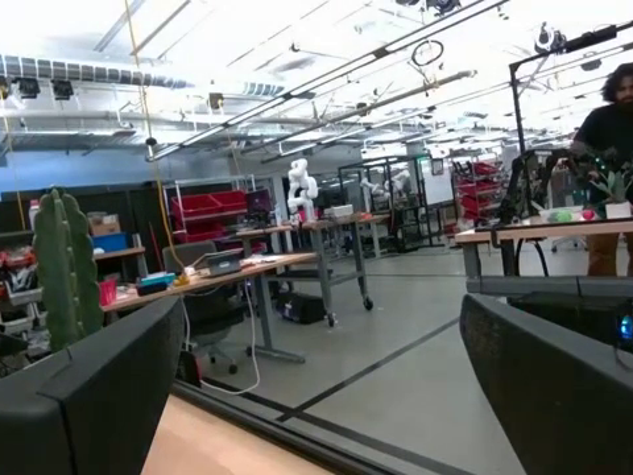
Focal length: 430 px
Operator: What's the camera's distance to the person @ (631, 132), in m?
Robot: 2.585 m.
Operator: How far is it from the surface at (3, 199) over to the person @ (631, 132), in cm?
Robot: 546.9 cm.
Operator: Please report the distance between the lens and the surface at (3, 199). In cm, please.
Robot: 430.4 cm.
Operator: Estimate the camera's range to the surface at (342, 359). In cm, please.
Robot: 315.1 cm.
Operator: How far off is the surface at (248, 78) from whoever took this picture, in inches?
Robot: 199.7 in.
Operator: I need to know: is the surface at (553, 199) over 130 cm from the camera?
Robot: Yes.
